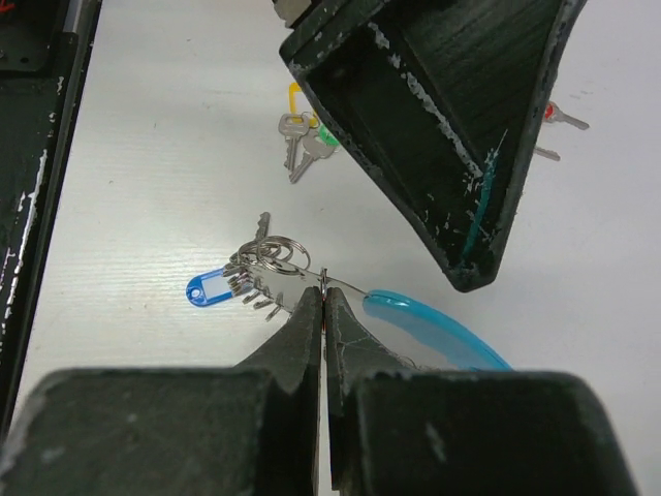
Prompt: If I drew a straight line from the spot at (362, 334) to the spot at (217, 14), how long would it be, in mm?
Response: 374 mm.

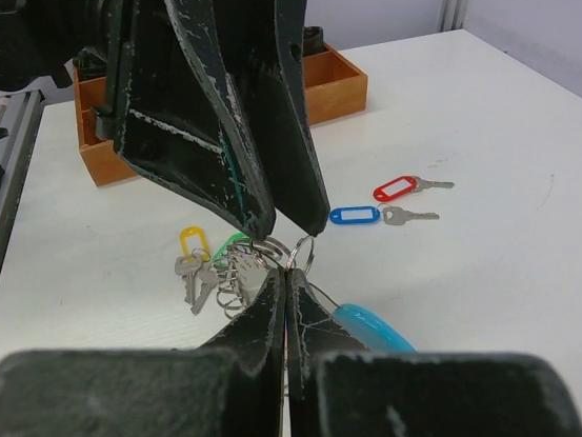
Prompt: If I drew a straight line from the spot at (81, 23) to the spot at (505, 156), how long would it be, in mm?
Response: 421 mm.

